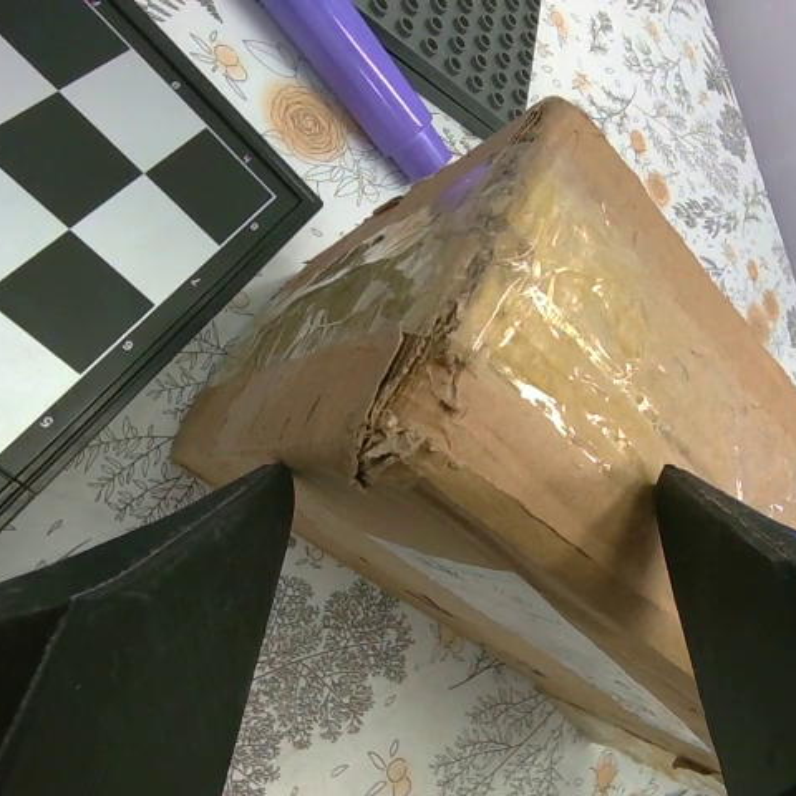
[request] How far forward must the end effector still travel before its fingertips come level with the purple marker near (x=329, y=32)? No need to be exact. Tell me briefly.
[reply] 235 mm in the pointing direction.
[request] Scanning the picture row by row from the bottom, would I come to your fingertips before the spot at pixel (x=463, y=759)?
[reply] No.
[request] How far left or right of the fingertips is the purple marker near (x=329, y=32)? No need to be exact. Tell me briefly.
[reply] From here, 68 mm left.
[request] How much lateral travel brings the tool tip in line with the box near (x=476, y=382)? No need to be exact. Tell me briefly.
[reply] 1 mm right or so.
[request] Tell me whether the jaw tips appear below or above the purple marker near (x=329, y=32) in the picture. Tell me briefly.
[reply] The jaw tips appear below the purple marker near (x=329, y=32) in the picture.
